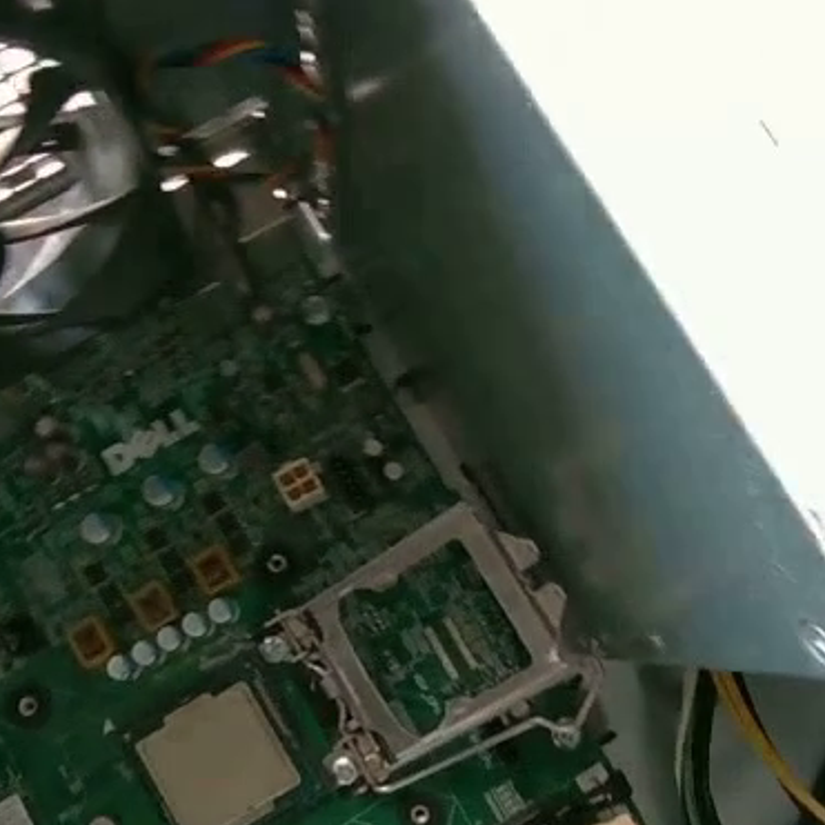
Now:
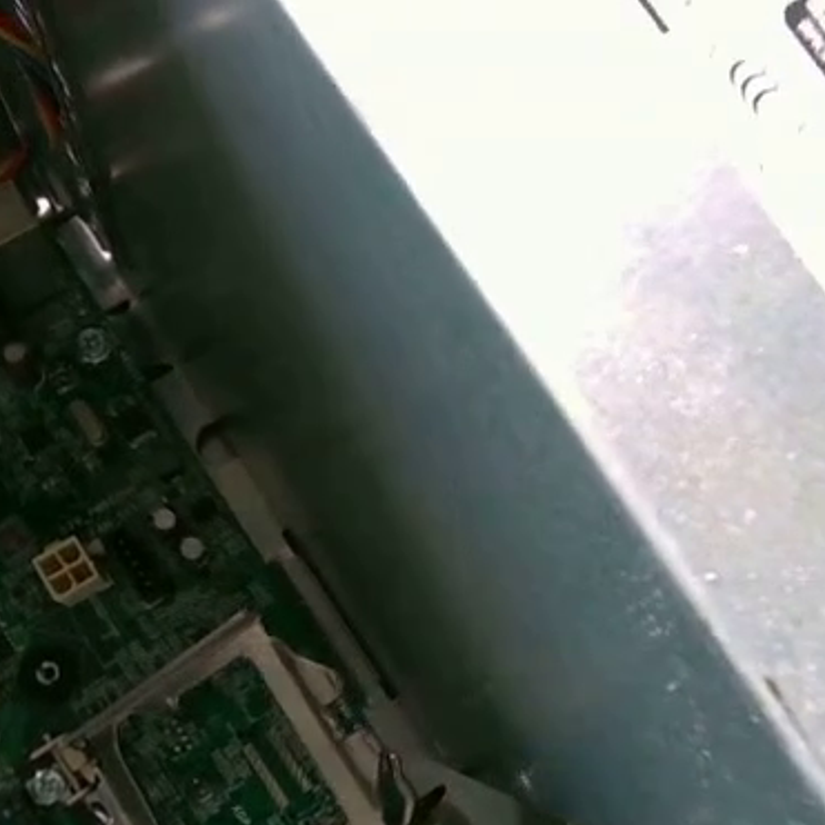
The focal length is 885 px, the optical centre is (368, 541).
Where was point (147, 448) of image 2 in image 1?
[357, 391]
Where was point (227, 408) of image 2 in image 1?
[426, 361]
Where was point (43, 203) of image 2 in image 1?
[280, 193]
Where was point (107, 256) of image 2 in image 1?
[326, 237]
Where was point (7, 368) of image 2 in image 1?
[254, 325]
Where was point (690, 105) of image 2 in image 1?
[791, 192]
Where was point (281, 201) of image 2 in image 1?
[531, 230]
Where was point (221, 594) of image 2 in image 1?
[410, 510]
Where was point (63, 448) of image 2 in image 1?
[291, 390]
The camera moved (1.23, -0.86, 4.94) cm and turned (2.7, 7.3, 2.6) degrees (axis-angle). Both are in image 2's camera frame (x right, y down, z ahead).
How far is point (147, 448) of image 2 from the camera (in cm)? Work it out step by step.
In image 1: (357, 391)
Lens distortion: small
Without the rotation = (357, 391) rotated by (-2.7, -7.3, -2.6) degrees = (238, 436)
Disparity in x = 238 - 147 = 91 px
Pixels from centre = 238 - 368 = -130 px
Depth = (focal length × move right - pixels from centre × move ahead) / disparity = (885 × 1.23 - (-130) × 4.94) / 91 = (1088.55 - (-642.2)) / 91 = 1730.75 / 91 = 19.0 cm
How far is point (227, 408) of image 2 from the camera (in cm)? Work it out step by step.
In image 1: (426, 361)
Lens distortion: small
Without the rotation = (426, 361) rotated by (-2.7, -7.3, -2.6) degrees = (306, 404)
Disparity in x = 306 - 227 = 79 px
Pixels from centre = 306 - 368 = -62 px
Depth = (focal length × move right - pixels from centre × move ahead) / disparity = (885 × 1.23 - (-62) × 4.94) / 79 = (1088.55 - (-306.28)) / 79 = 1394.83 / 79 = 17.7 cm
